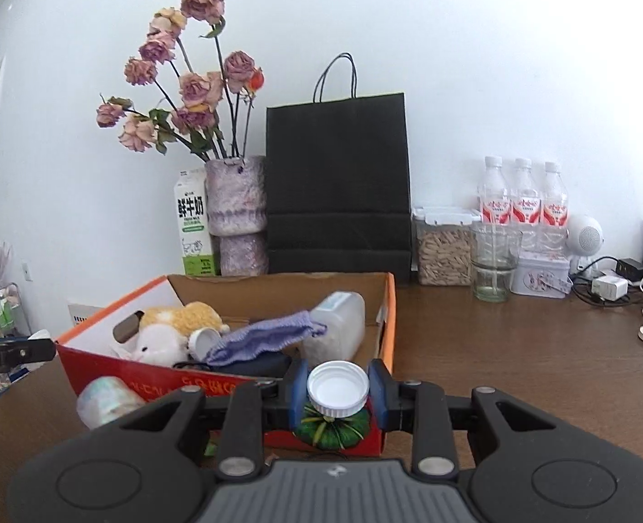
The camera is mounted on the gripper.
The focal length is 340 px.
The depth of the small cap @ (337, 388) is 11.6 centimetres.
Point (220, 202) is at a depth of 61.5 centimetres.
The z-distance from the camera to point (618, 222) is 50.6 centimetres.
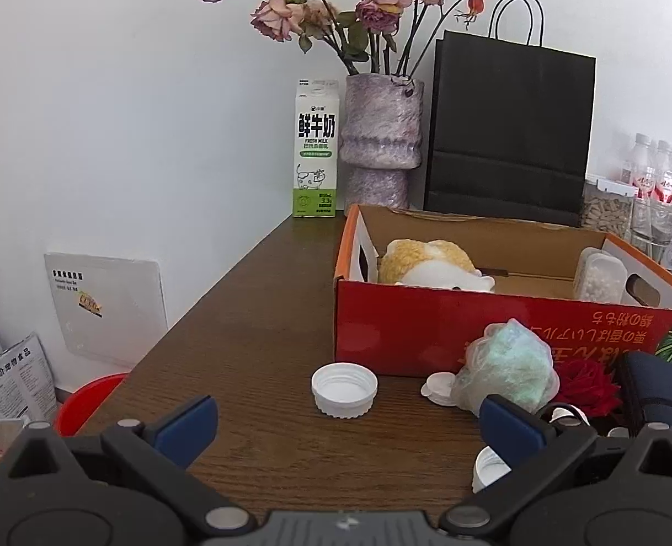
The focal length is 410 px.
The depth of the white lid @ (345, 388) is 24.7 centimetres.
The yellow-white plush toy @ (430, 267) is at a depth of 34.0 centimetres.
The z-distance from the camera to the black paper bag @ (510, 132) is 57.4 centimetres.
